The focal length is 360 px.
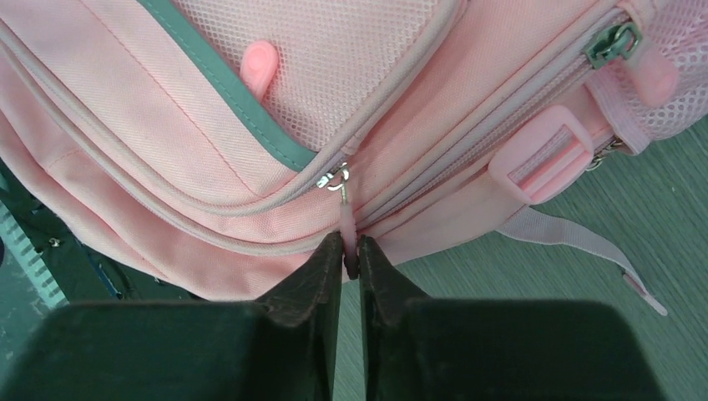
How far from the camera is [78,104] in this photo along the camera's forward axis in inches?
6.10

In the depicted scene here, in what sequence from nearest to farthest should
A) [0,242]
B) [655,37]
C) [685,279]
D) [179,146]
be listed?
[655,37] → [179,146] → [685,279] → [0,242]

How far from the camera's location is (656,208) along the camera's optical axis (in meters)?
0.215

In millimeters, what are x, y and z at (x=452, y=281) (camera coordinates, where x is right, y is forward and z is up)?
(65, 245, -54)

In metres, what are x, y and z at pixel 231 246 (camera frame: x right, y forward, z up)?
(-0.056, 0.163, -0.020)

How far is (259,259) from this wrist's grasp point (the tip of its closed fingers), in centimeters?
5.4

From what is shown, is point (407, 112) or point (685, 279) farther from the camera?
point (685, 279)

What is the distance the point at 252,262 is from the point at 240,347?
0.500ft

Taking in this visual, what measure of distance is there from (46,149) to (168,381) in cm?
21.7

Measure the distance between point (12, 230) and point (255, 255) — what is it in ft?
0.963

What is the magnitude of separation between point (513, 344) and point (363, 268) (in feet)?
0.252

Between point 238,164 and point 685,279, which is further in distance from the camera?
point 685,279

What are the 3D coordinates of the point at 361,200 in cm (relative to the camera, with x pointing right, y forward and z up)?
(0.2, 13.9, 0.1)

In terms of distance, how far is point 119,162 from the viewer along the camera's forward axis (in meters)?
0.163

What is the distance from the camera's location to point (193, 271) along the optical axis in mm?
176

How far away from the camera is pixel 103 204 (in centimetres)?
17.9

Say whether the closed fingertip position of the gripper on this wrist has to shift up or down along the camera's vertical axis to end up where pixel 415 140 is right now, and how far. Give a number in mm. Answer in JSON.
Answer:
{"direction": "up", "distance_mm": 38}

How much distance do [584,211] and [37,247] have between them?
1.377 ft

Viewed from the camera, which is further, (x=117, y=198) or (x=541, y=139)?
(x=117, y=198)

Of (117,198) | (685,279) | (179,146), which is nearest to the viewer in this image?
(179,146)

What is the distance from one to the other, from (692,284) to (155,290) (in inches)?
14.76

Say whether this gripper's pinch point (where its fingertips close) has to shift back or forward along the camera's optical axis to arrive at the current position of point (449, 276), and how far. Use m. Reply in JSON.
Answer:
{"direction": "forward", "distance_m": 0.095}

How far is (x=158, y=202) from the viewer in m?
0.166

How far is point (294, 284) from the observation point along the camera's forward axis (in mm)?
90

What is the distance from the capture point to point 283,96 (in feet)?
0.424

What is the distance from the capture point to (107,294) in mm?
297

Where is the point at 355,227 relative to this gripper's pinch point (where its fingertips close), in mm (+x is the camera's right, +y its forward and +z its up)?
(3, -8, 7)
